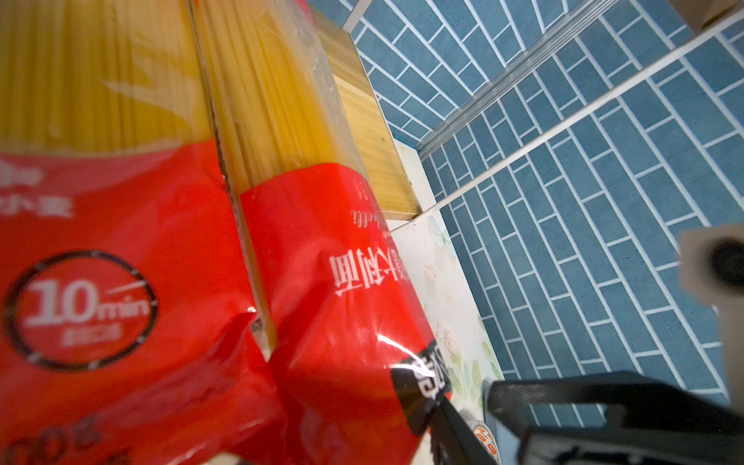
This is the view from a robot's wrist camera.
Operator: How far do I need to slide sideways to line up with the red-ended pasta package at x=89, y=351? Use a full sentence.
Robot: The lateral offset of the red-ended pasta package at x=89, y=351 from the gripper fingertips is 6.2 cm to the left.
